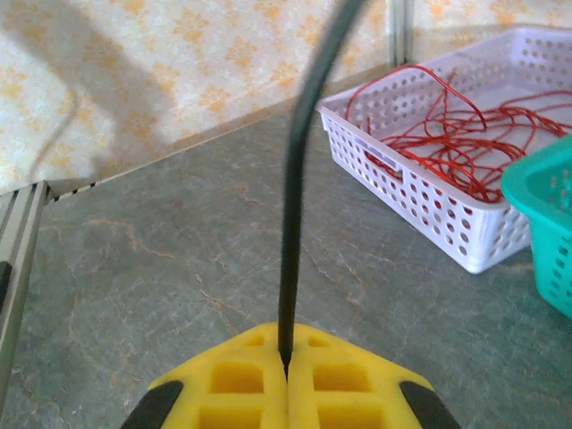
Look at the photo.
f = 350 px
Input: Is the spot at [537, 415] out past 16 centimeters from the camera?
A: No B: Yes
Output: B
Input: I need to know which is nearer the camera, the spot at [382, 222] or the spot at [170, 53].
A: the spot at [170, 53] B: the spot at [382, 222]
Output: B
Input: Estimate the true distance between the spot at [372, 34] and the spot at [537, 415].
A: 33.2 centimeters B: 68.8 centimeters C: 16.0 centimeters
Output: B
